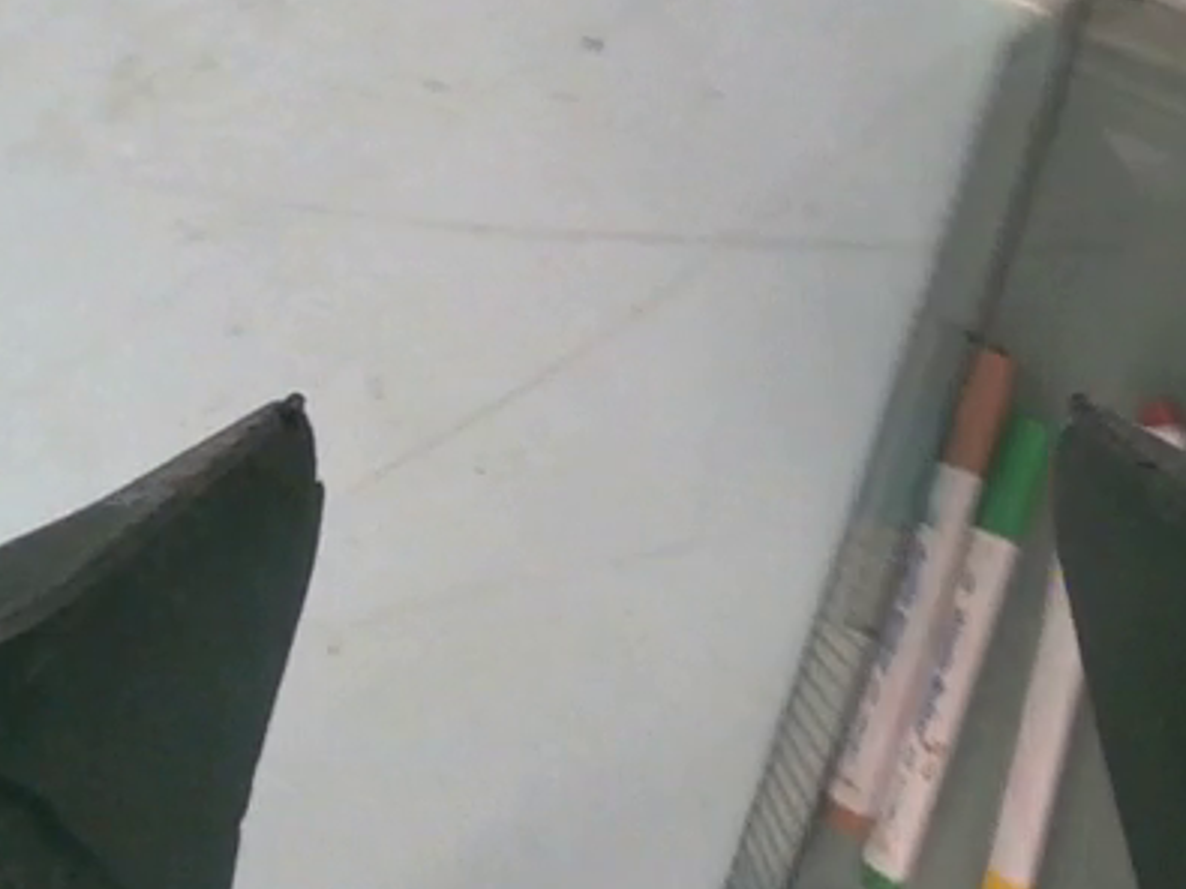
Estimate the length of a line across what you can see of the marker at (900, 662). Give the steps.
Physical size ≈ 12.4 cm
Edge pixels: (845, 834), (1002, 351)
Size in pixels = √((1002 − 845)² + (834 − 351)²) = 508 px
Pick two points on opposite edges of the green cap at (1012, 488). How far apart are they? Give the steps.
Physical size ≈ 3.0 cm
Edge pixels: (997, 535), (1035, 421)
Size in pixels = √((1035 − 997)² + (535 − 421)²) = 120 px
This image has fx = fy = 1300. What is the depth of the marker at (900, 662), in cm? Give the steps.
Distance = focal length × physical size ÷ size in pixels = 1300 × 12.4 ÷ 508 = 31.7 cm
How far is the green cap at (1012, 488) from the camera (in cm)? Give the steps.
Distance = focal length × physical size ÷ size in pixels = 1300 × 3.0 ÷ 120 = 32.5 cm
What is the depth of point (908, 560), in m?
0.324
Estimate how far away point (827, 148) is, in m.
0.336
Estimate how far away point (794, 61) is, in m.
0.336
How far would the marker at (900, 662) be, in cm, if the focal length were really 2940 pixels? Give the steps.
Distance = focal length × physical size ÷ size in pixels = 2940 × 12.4 ÷ 508 = 71.8 cm
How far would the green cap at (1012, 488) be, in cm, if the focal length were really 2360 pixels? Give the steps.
Distance = focal length × physical size ÷ size in pixels = 2360 × 3.0 ÷ 120 = 59.0 cm
